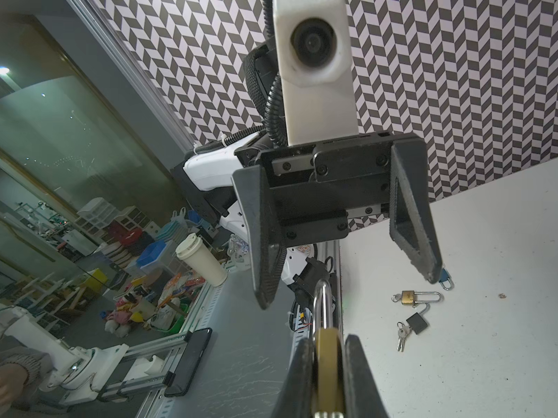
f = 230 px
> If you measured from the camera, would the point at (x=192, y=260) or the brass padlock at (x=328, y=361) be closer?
brass padlock at (x=328, y=361)
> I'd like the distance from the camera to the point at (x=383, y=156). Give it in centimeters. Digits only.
14.7
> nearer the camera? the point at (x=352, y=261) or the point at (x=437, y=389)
point at (x=437, y=389)
